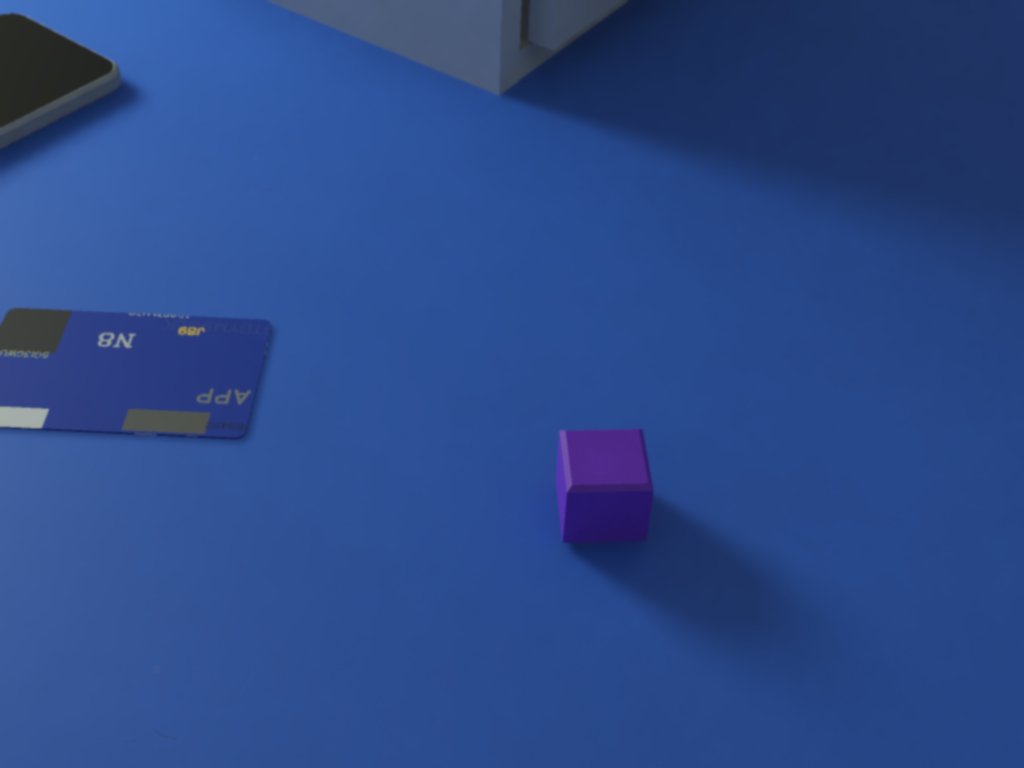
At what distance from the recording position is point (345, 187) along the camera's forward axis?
52.0cm

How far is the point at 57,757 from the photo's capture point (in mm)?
345

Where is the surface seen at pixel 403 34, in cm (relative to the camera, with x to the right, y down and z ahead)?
(-4.4, -14.2, 58.1)

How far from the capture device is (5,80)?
55.0 centimetres

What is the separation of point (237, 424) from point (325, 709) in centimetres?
10.5

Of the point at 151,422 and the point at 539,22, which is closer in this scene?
the point at 151,422

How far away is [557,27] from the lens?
1.841ft

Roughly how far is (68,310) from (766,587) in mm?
239

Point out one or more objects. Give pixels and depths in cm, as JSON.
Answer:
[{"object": "cube", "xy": [603, 485], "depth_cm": 38.4}]

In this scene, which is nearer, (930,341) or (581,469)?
(581,469)

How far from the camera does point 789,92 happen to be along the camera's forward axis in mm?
577

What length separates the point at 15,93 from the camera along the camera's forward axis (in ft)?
1.785

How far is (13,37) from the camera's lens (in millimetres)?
574

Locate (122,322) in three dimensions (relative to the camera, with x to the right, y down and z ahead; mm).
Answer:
(-125, -20, 461)

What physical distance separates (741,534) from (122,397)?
7.48 inches

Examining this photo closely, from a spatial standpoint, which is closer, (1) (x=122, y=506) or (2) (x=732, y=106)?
(1) (x=122, y=506)

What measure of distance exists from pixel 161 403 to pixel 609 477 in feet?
0.467

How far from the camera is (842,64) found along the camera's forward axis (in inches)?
23.41
